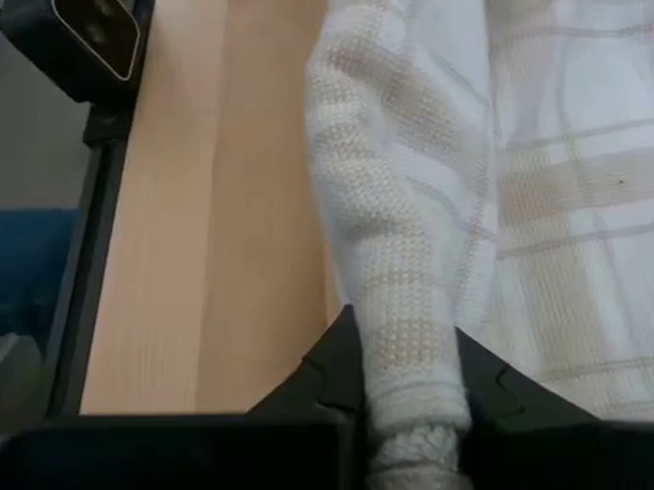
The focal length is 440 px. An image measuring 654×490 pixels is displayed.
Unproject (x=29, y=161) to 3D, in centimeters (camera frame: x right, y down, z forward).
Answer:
(-88.8, -25.0, 137.4)

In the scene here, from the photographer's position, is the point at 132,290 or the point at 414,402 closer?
the point at 414,402

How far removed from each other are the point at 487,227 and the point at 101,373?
146 millimetres

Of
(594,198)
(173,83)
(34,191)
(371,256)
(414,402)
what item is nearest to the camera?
(414,402)

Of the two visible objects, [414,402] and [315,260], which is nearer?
[414,402]

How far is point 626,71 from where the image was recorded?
0.160 m

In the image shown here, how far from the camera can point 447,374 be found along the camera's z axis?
72 mm

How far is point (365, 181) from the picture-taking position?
0.327 ft

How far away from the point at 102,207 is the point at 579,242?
190mm

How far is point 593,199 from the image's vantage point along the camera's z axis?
0.141m

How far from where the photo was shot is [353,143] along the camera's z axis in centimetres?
11.0

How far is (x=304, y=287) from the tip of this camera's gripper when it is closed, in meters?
0.057

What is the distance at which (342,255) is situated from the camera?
97 millimetres

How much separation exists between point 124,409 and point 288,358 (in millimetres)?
61

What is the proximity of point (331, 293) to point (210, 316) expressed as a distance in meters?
0.046

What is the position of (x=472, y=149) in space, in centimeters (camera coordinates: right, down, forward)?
(4.8, -3.2, 14.5)

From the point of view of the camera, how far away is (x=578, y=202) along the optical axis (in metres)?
0.142

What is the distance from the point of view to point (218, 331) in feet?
0.527

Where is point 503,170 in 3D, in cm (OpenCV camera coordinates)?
(6.1, -2.6, 15.1)

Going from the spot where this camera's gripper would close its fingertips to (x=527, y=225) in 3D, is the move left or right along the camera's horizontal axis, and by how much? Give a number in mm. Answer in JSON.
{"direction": "right", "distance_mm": 49}

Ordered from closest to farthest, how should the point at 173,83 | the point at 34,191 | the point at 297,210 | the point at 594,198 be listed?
the point at 594,198, the point at 297,210, the point at 173,83, the point at 34,191

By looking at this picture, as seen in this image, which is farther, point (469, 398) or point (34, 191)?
point (34, 191)

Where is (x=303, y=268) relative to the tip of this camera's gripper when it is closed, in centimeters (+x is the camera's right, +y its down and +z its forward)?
(-2.5, -1.0, 5.4)

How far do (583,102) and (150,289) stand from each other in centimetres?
17.7

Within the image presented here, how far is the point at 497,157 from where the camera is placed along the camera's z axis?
15.3cm

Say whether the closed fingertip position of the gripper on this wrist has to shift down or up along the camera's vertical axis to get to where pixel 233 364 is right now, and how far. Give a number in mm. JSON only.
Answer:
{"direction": "down", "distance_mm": 22}

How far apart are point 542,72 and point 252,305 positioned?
13.9cm
